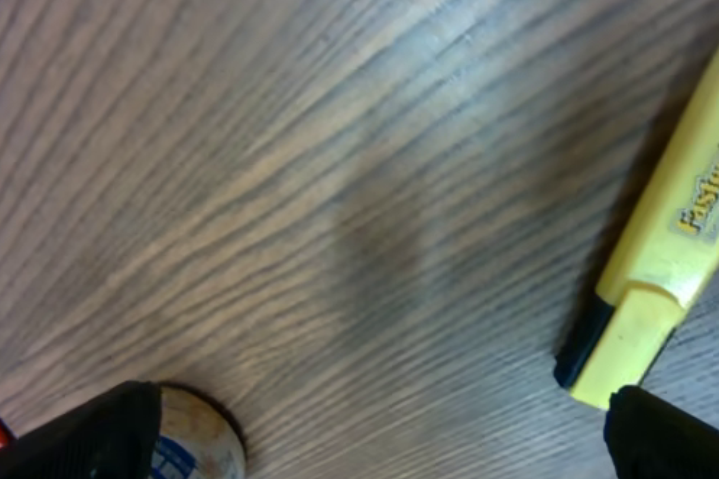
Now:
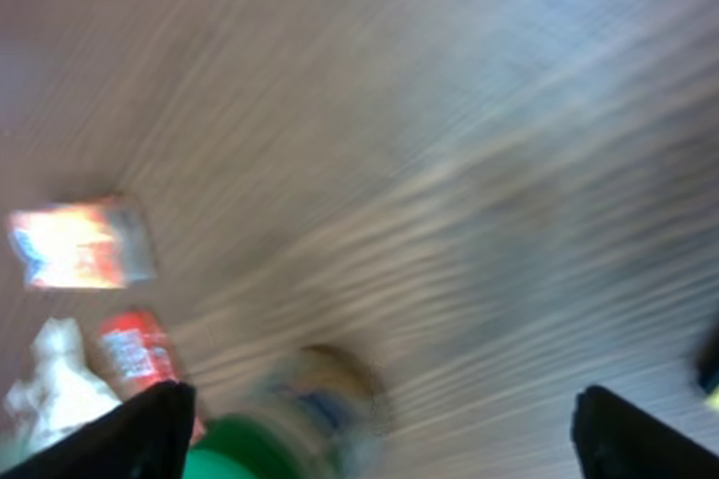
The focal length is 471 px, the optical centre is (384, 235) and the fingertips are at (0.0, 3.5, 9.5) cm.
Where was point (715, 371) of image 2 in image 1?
[577, 358]
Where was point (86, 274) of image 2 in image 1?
out of view
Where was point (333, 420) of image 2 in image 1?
[183, 471]
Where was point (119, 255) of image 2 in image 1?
out of view
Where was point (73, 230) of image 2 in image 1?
out of view
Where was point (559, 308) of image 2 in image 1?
[416, 308]
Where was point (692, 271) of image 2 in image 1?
[542, 251]
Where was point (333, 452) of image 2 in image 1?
out of view
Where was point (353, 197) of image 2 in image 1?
[179, 206]
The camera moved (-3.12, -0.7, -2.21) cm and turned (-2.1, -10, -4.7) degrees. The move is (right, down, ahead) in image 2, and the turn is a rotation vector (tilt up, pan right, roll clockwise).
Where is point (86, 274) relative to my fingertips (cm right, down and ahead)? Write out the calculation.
In image 1: out of view, so can't triangulate
Depth by eye ≈ 28.2 cm
Right of the camera ≈ -18.1 cm
Down from the camera ≈ 2.3 cm
Offset = (right, down, depth) − fingertips = (-18.1, 2.3, 28.2) − (0.0, 3.5, 9.5) = (-18.1, -1.2, 18.7) cm
Between the fingers? no
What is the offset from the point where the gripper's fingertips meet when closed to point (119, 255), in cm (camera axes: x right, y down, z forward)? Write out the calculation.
In image 1: out of view, so can't triangulate
Depth by eye ≈ 27.9 cm
Right of the camera ≈ -15.9 cm
Down from the camera ≈ 1.2 cm
Offset = (right, down, depth) − fingertips = (-15.9, 1.2, 27.9) − (0.0, 3.5, 9.5) = (-15.9, -2.3, 18.4) cm
Between the fingers? no
